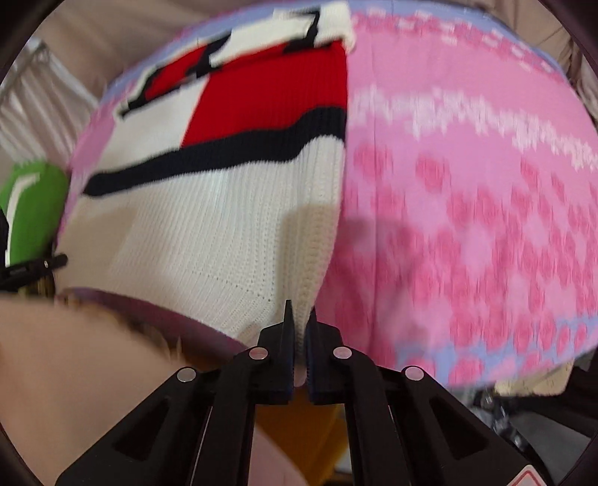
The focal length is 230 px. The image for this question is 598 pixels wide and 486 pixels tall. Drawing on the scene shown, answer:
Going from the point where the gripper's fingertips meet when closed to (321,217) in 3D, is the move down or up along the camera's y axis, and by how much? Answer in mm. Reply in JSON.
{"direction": "up", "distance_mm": 55}

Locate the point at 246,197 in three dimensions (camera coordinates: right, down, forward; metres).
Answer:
(-0.042, -0.043, 0.178)

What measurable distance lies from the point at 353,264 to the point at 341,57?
27.0cm

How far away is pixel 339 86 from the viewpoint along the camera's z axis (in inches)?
8.24

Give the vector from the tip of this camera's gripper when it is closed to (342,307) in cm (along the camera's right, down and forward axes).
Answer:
(3.3, 0.7, 5.0)

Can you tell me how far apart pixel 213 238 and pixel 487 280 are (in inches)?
9.30

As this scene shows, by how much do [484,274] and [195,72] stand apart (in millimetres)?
481

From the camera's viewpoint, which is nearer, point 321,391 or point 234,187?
point 321,391

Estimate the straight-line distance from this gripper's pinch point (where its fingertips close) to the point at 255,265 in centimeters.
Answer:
5.0

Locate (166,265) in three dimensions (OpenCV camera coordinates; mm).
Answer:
(-114, 12, 174)

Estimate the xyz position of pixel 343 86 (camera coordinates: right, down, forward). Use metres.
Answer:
(0.049, -0.185, 0.210)

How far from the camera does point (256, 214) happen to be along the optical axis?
169 millimetres

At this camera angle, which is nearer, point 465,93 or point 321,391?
point 321,391

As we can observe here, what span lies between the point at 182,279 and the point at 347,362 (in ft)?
0.482

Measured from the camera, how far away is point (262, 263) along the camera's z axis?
6.12 inches

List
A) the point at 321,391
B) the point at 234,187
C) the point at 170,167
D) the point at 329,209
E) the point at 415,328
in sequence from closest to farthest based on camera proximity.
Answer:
1. the point at 321,391
2. the point at 329,209
3. the point at 415,328
4. the point at 234,187
5. the point at 170,167

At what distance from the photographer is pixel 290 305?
112mm

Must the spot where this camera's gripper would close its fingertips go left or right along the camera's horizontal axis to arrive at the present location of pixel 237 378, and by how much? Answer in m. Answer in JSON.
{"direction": "left", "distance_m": 0.020}

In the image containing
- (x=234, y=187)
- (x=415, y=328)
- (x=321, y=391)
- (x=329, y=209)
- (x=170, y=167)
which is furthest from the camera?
(x=170, y=167)

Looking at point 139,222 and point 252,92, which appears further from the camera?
point 252,92

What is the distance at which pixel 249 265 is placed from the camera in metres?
0.159

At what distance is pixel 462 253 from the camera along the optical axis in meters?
0.163

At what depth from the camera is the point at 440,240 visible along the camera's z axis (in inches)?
6.67

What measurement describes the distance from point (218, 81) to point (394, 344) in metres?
0.392

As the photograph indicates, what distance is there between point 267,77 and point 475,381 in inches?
15.95

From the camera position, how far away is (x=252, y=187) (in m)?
0.178

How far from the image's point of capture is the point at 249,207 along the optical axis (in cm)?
17.4
